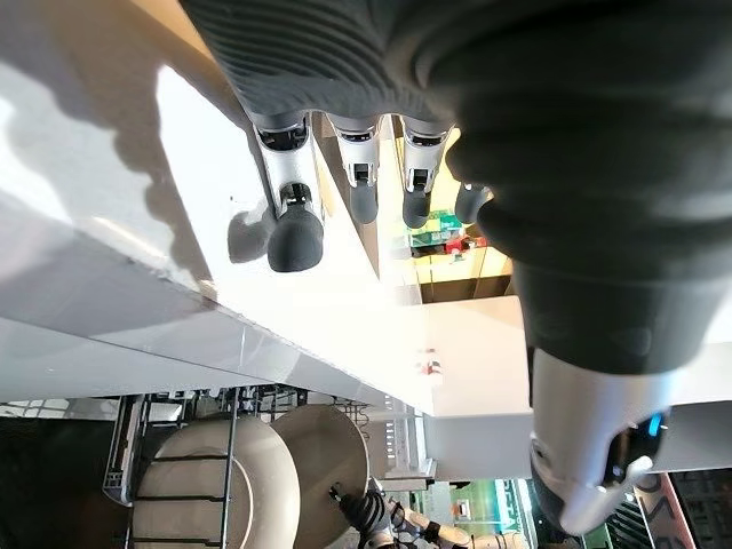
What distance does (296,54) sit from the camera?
7.1 centimetres

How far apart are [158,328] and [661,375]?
0.12 meters

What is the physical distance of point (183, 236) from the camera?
8.0 centimetres

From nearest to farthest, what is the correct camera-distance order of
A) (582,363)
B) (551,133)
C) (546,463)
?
1. (551,133)
2. (582,363)
3. (546,463)

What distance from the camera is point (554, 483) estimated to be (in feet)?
0.33

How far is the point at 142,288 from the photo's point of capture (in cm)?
7.7

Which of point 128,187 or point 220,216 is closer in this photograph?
point 128,187

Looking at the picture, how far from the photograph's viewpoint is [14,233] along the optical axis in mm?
54

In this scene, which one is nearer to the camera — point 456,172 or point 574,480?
point 456,172

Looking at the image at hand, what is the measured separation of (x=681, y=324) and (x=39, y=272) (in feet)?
0.37

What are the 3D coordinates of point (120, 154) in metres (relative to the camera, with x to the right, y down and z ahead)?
(-0.047, -0.026, 0.066)

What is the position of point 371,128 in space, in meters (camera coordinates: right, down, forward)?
(-0.001, -0.062, 0.135)

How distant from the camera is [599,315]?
0.06 metres

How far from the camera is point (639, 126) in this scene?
0.148 ft

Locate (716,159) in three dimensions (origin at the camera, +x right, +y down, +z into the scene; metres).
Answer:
(0.044, -0.017, 0.046)

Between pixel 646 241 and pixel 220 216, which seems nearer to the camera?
pixel 646 241

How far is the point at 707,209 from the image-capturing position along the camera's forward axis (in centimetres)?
5.0

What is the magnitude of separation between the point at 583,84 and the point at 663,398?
64 millimetres

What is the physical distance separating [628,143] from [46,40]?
0.09 m

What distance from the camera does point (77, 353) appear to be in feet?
0.47

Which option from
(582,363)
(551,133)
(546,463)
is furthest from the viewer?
(546,463)

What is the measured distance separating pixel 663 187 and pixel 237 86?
0.279 feet
